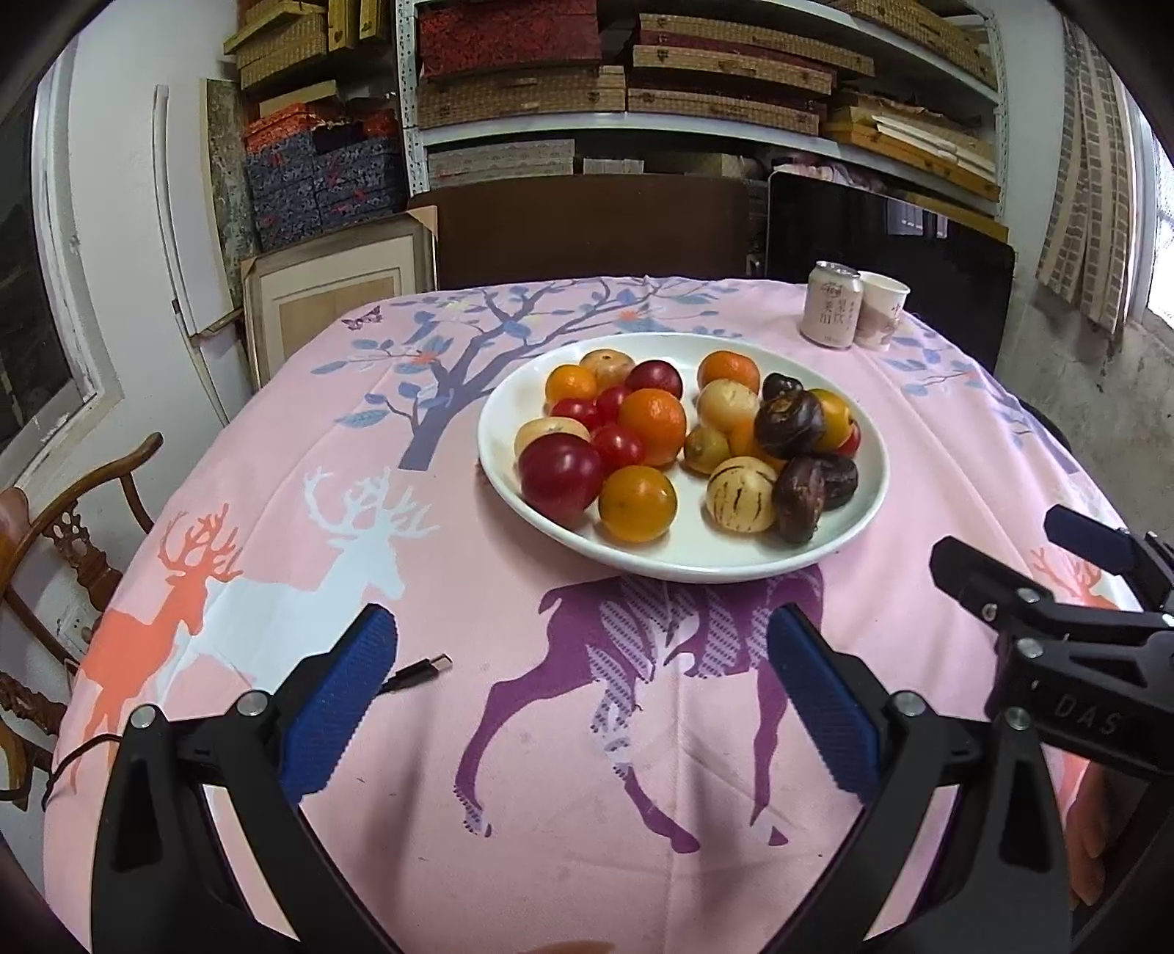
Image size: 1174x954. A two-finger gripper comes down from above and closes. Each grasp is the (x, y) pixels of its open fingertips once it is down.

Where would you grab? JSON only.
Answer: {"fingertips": [[405, 643], [436, 709]]}

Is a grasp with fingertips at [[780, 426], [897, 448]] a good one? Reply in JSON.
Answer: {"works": true}

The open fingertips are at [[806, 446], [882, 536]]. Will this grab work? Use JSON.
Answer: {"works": false, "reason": "finger_hits_object"}

